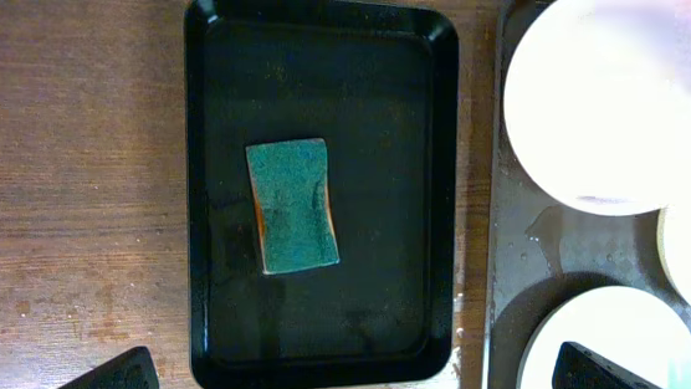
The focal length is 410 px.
### From the jaws, how far left or right is the sponge?
Left by 0.046 m.

### Please say distance from gripper finger tip until the tray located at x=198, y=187.
0.238 m.

### I need the approach-axis distance from the fingertips to the sponge.
0.193 m.

